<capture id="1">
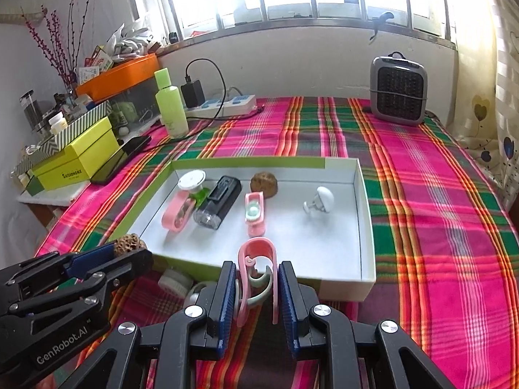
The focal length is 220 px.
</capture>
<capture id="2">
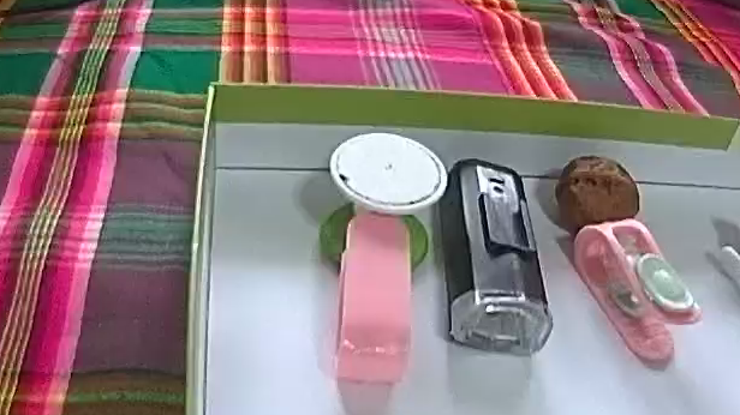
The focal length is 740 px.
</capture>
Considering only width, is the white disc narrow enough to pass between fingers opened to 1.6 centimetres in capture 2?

No.

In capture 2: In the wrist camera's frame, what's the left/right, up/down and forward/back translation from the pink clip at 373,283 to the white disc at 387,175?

Right 0.5 centimetres, up 3.1 centimetres, forward 1.9 centimetres.

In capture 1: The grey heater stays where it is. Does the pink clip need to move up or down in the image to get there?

Up.

